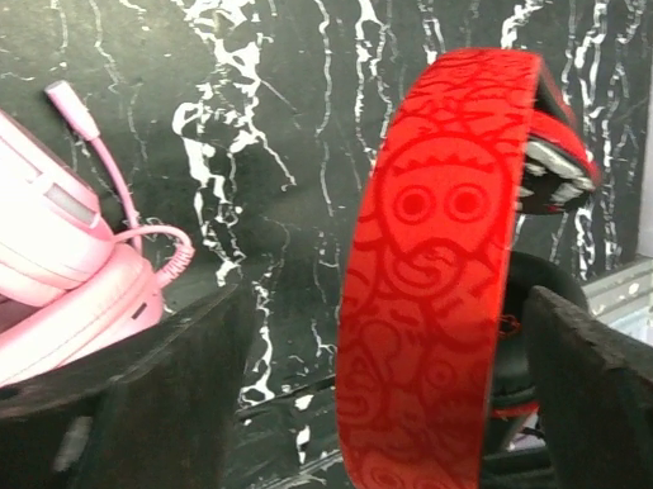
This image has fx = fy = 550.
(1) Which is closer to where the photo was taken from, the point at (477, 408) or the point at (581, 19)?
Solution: the point at (477, 408)
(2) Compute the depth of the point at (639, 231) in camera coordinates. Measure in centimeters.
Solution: 63.6 centimeters
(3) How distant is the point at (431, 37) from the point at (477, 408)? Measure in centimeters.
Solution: 35.8 centimeters
